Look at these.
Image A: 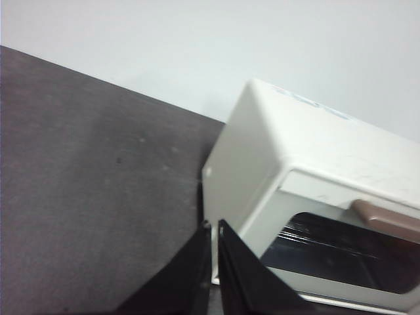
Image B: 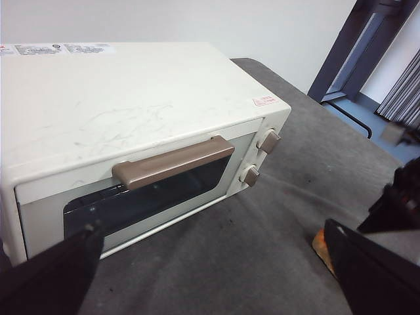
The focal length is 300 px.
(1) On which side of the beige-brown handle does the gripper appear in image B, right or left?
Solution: right
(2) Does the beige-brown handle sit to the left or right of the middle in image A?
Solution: right
